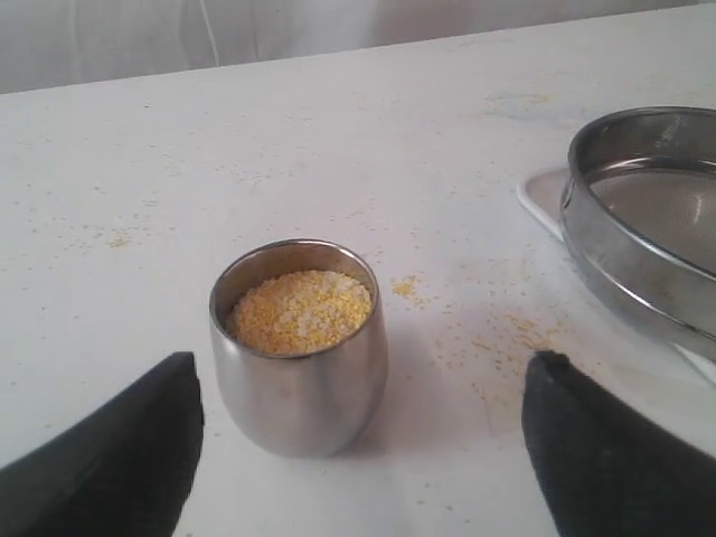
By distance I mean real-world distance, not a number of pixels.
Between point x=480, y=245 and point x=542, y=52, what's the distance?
362 mm.

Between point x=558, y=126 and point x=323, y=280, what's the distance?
332 mm.

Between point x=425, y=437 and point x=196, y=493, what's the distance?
101 mm.

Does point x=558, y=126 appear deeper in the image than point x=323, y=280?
Yep.

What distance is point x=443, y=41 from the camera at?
653 mm.

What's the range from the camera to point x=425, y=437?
249 mm.

